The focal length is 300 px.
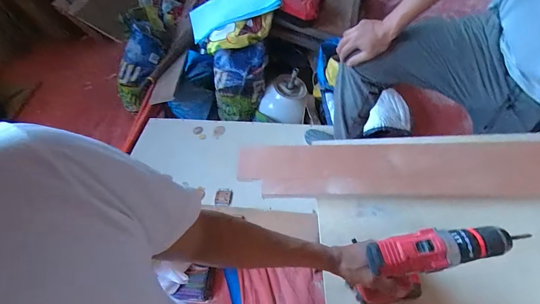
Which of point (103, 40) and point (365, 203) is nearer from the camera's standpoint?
point (365, 203)

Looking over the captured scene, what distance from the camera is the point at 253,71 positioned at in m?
1.54

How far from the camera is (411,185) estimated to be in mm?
682

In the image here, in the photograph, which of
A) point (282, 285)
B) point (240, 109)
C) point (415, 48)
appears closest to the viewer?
point (415, 48)

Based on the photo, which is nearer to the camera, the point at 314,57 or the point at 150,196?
the point at 150,196

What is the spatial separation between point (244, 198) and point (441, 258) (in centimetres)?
79.9

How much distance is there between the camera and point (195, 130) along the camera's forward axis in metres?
1.32

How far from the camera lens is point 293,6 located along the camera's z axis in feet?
4.91

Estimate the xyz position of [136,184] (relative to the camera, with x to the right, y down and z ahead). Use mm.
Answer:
(-117, 28, 259)

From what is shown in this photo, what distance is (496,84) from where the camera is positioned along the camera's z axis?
2.487 feet

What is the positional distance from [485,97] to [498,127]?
98 millimetres

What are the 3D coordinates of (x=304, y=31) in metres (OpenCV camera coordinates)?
(0.186, -0.657, 1.609)

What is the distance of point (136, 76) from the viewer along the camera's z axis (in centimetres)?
165.7

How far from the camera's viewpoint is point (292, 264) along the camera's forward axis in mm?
461

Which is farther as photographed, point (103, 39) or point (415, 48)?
point (103, 39)

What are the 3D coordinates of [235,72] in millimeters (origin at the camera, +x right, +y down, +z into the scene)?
(-179, -415, 1548)

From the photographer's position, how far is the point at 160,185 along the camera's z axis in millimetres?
277

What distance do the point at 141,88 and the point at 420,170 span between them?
153.7 centimetres

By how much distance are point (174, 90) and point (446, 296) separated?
1492mm

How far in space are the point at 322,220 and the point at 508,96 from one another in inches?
23.02

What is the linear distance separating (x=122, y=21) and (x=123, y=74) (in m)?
0.41

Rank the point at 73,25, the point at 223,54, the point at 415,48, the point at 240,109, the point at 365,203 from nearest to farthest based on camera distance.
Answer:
the point at 365,203 → the point at 415,48 → the point at 223,54 → the point at 240,109 → the point at 73,25

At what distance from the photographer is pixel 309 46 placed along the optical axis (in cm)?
168.6
